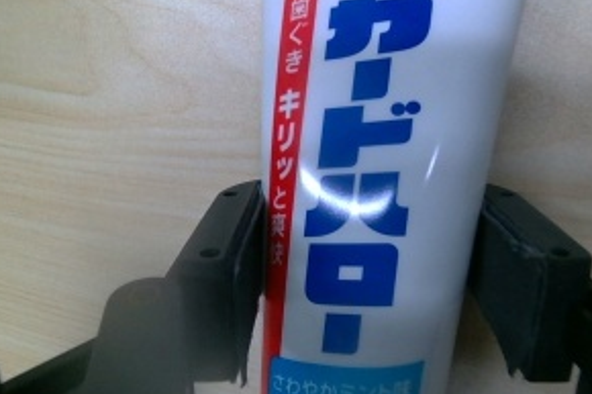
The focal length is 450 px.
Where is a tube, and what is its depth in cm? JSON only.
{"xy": [382, 127], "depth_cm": 7.0}
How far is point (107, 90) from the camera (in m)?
0.124
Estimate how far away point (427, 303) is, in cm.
7.4
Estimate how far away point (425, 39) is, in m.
0.068
